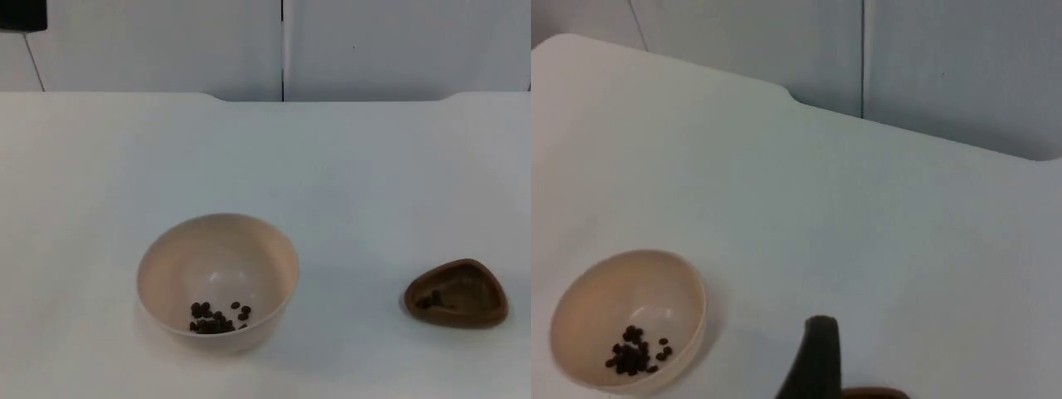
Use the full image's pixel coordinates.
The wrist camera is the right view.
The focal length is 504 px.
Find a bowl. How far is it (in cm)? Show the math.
Pixel: (627, 320)
Edge pixels: (554, 311), (704, 330)
Span in pixels = √((704 − 554)² + (330 − 311)²) = 151 px
True span ≈ 14.5 cm
Distance = focal length × true span ÷ span in pixels = 504 × 14.5 ÷ 151 = 48.4 cm
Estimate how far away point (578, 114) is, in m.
0.79
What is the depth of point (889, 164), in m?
0.66
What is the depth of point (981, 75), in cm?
62.5
